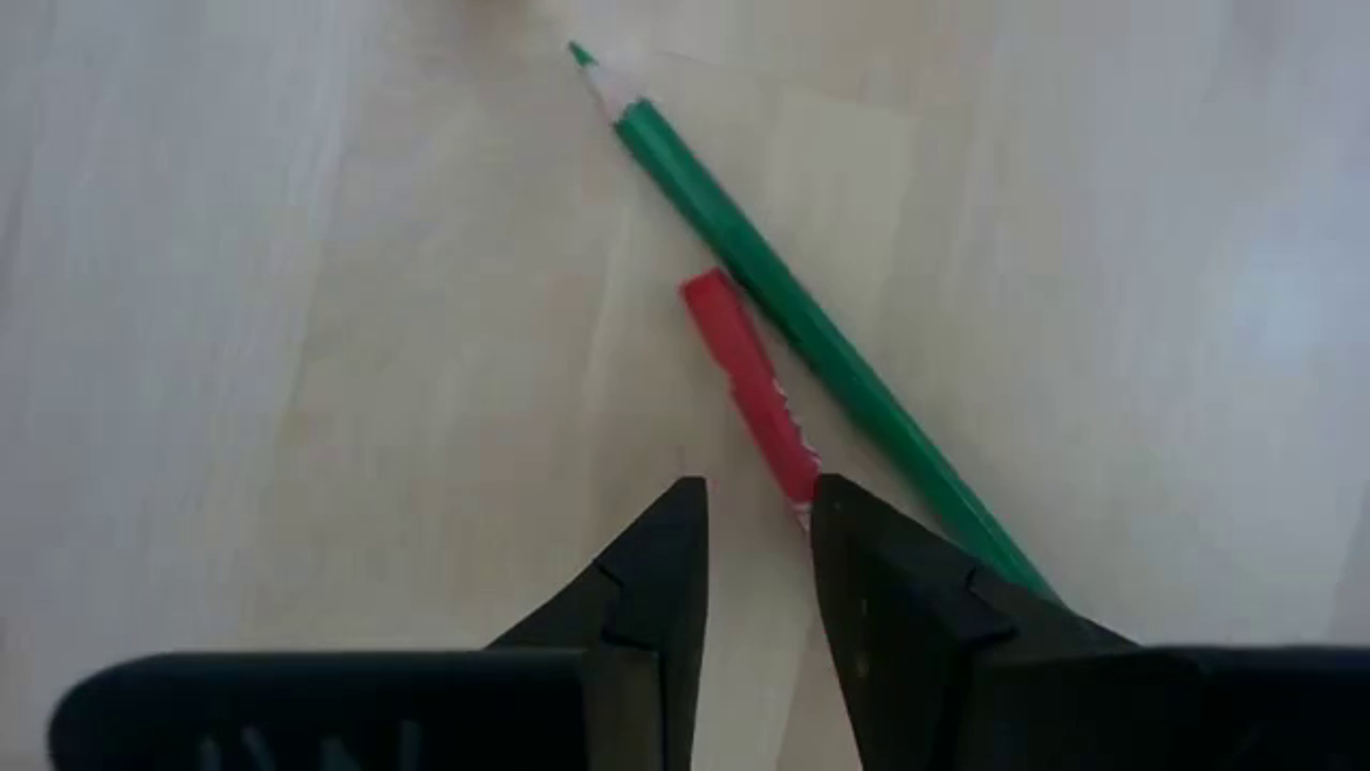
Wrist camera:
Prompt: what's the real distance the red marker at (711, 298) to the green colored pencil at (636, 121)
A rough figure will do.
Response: 0.03 m

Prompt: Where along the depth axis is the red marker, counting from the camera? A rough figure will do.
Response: 0.12 m

